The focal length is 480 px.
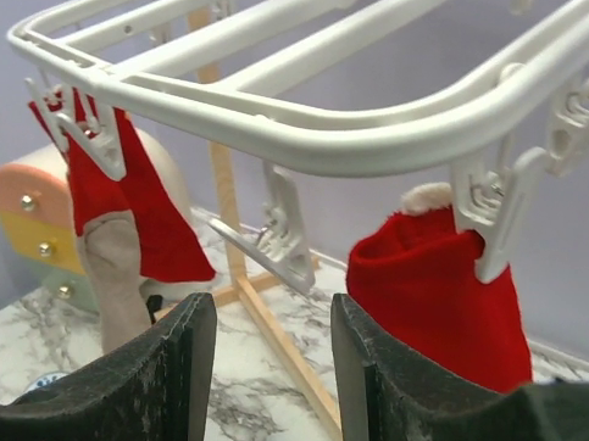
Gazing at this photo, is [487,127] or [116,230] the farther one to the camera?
[116,230]

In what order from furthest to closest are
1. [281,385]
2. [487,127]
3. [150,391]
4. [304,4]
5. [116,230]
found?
[281,385] > [116,230] > [304,4] > [487,127] > [150,391]

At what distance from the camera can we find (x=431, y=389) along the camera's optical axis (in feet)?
0.240

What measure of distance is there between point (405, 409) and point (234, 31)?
0.806 ft

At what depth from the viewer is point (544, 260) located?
1.905 feet

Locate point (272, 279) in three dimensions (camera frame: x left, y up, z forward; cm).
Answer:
(3.5, -9.4, 75.5)

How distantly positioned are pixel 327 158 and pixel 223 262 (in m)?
0.713

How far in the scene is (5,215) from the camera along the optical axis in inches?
26.13

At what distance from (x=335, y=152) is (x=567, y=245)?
1.726 feet

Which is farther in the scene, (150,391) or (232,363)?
(232,363)

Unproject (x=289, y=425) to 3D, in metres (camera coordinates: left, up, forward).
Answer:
(0.006, -0.241, 0.548)

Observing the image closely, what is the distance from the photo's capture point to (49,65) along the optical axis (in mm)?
276

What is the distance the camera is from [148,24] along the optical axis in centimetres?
31.8

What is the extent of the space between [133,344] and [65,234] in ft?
1.938

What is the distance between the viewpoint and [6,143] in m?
0.746

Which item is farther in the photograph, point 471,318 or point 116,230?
point 116,230

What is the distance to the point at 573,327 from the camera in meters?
0.598

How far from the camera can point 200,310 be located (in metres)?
0.124

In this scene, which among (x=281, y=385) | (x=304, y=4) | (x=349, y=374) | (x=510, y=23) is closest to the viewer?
(x=349, y=374)

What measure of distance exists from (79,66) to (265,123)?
0.531ft

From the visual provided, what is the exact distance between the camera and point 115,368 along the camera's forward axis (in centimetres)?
8.5

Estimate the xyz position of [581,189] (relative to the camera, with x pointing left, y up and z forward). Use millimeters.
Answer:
(-309, 33, 516)

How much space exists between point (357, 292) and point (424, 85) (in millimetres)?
449
